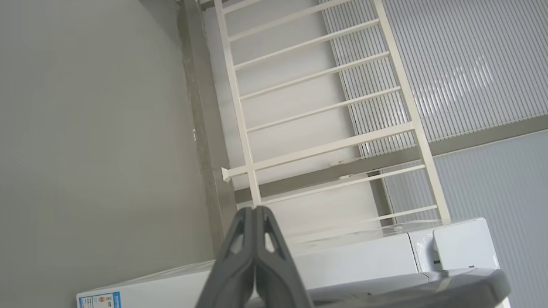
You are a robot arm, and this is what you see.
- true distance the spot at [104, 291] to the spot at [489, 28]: 152.4 cm.
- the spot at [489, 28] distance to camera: 112.9 cm.
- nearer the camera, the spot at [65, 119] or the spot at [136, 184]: The spot at [65, 119].
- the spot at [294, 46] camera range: 125.1 cm.
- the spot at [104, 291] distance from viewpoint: 53.8 cm.
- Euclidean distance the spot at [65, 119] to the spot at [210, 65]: 80.9 cm.
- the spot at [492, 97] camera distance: 108.7 cm.
